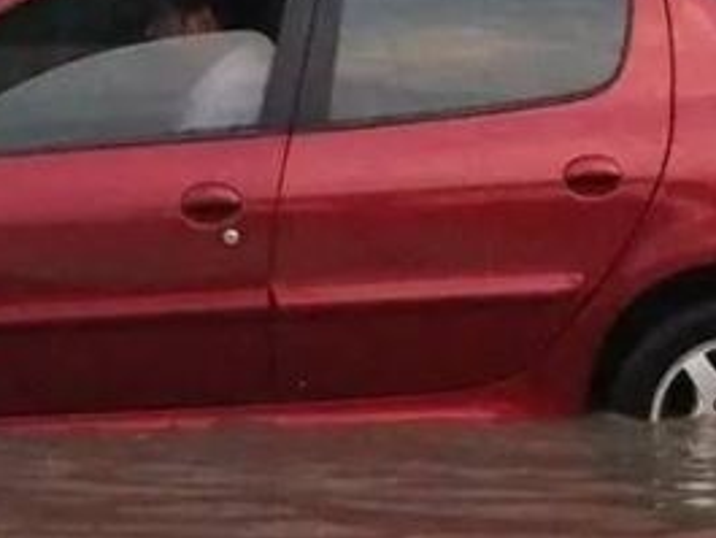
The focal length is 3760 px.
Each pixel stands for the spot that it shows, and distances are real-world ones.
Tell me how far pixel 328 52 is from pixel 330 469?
3.19 feet

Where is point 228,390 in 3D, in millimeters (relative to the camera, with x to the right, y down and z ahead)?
(-279, 262, 8120)

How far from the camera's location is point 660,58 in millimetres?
8376

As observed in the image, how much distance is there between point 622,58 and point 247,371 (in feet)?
3.61

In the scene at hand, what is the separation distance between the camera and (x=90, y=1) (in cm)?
814

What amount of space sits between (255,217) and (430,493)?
31.1 inches

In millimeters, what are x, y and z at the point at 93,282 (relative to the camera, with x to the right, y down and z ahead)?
(-560, 29, 7967)

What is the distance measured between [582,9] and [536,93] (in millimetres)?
238

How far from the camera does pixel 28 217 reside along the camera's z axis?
792 cm

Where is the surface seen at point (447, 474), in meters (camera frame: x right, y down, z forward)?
(0.18, 0.42, 7.82)

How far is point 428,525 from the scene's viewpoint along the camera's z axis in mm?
7260

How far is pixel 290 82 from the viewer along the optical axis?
322 inches

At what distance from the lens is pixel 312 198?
8066mm

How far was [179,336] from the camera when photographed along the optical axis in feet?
26.4

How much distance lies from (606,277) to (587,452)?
16.7 inches

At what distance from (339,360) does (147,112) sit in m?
0.68

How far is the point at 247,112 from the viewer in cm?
813

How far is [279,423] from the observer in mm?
8148
